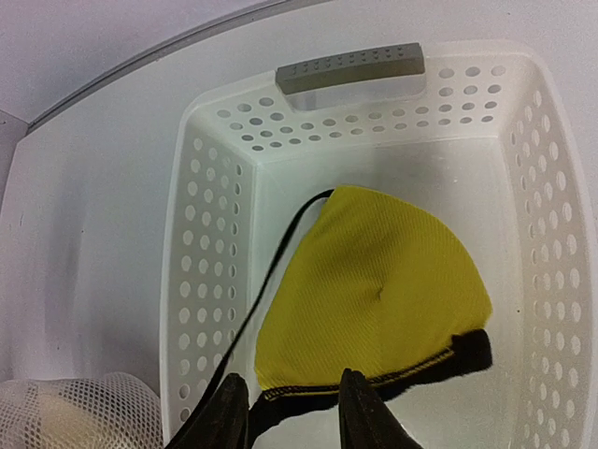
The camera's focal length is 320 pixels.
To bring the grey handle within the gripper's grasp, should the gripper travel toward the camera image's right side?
yes
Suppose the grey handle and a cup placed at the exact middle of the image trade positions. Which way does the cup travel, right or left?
right
